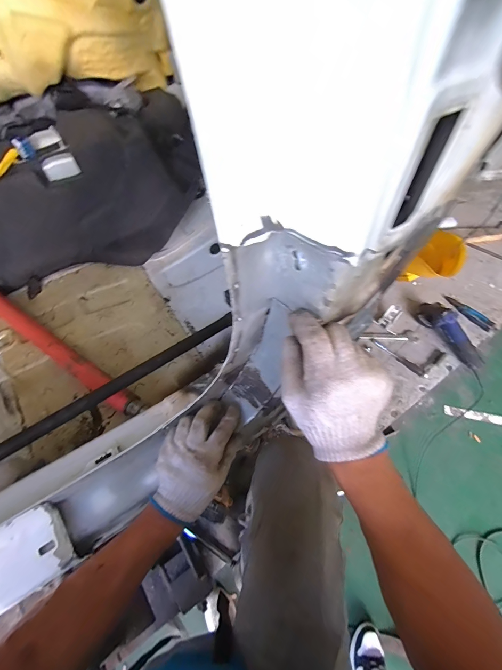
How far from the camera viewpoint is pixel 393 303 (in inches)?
46.91

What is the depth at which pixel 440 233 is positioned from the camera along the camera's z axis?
110.7 centimetres

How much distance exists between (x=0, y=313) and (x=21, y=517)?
53.6 cm

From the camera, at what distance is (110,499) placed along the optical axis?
1.436 ft

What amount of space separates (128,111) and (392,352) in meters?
1.094

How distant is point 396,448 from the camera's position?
1414mm

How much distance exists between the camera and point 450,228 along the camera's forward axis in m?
1.526

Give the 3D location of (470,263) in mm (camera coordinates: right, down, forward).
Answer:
(987, -320, 1362)

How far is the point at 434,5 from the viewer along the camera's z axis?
122 mm

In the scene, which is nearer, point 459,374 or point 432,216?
point 432,216

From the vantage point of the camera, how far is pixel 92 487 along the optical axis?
438 mm

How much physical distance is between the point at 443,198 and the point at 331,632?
498 mm

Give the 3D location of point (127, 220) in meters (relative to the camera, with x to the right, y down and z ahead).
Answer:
(-0.322, -0.298, 0.789)

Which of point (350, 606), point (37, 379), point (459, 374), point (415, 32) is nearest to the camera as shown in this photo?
point (415, 32)

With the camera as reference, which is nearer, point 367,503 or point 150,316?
point 367,503

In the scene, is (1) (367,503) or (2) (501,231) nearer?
(1) (367,503)

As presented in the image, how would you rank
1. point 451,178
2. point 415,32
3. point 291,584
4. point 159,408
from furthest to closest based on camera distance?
point 159,408, point 291,584, point 451,178, point 415,32

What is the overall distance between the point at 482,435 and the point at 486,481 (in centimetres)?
22.0

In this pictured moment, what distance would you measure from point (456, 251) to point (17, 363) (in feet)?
4.572

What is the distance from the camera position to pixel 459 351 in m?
1.075

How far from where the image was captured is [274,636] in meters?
0.393

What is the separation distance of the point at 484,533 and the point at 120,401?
5.145ft

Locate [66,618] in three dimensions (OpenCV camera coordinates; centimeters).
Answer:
(-19.5, 30.0, 32.0)
